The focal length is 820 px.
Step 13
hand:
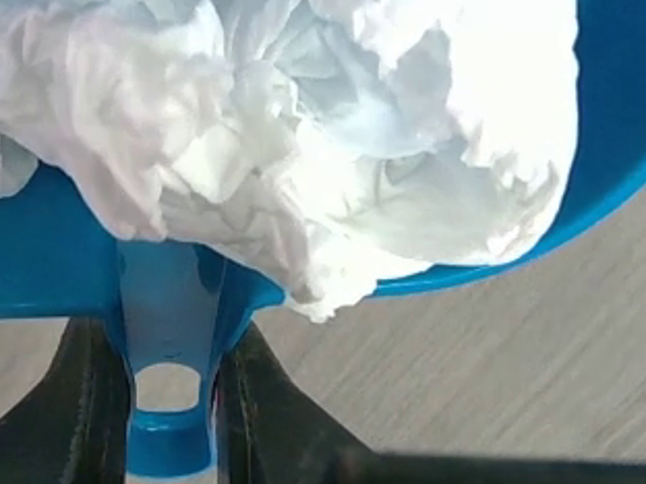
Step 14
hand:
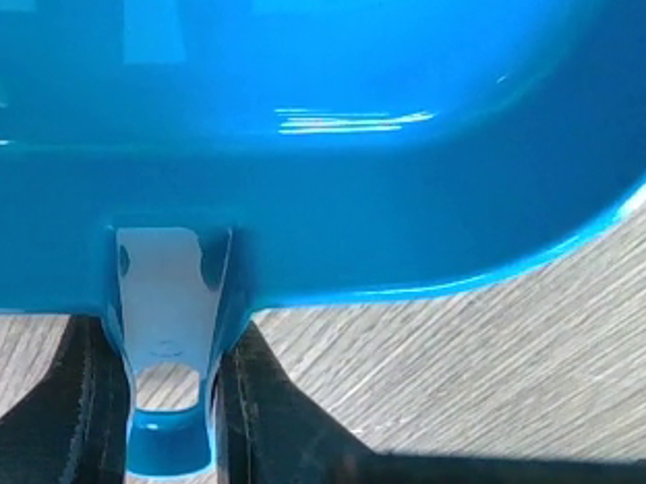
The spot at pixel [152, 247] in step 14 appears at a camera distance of 11.3 centimetres.
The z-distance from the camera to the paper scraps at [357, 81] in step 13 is 8.3 centimetres.
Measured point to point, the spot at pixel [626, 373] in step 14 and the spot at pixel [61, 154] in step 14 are 14.2 centimetres apart.
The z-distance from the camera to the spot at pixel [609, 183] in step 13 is 10.2 centimetres.
